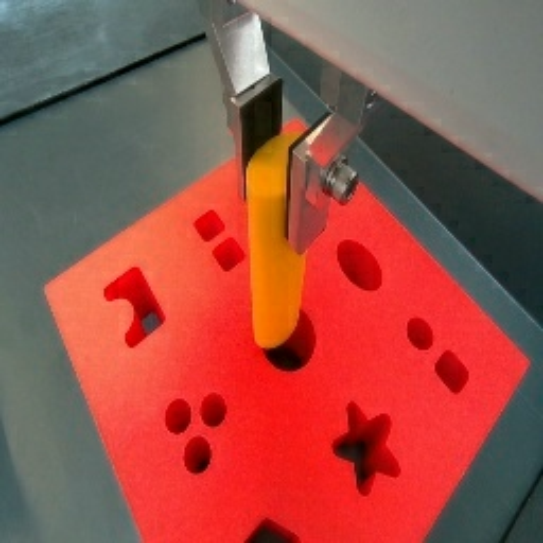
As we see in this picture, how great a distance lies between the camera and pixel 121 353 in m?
0.204

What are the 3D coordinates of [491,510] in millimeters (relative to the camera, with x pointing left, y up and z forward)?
(-152, -121, 221)

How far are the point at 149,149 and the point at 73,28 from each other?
151 millimetres

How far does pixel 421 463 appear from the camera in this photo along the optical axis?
185 mm

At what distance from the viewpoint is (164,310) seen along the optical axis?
0.217 m

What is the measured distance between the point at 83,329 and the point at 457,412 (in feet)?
0.767

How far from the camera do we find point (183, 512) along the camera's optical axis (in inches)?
6.68

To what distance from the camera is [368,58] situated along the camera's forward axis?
2.63 inches

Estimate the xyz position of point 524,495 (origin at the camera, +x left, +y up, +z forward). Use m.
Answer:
(-0.178, -0.115, 0.226)

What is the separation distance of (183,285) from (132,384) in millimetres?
58

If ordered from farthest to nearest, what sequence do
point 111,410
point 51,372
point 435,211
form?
point 435,211, point 51,372, point 111,410

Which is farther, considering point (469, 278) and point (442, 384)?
point (469, 278)

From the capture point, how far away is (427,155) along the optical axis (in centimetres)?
31.5

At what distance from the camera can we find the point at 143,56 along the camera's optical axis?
0.411 m

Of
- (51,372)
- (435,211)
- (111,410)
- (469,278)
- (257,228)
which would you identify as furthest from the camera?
(435,211)

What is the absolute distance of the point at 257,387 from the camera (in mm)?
199

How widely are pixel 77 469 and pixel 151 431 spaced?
8.0cm

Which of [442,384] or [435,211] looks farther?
[435,211]

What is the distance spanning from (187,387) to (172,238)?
8.6 cm

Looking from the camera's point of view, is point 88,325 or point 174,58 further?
point 174,58

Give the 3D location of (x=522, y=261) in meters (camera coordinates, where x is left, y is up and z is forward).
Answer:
(-0.218, 0.006, 0.277)

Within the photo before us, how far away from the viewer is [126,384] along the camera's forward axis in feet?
0.642

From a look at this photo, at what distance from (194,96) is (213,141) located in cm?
6.4
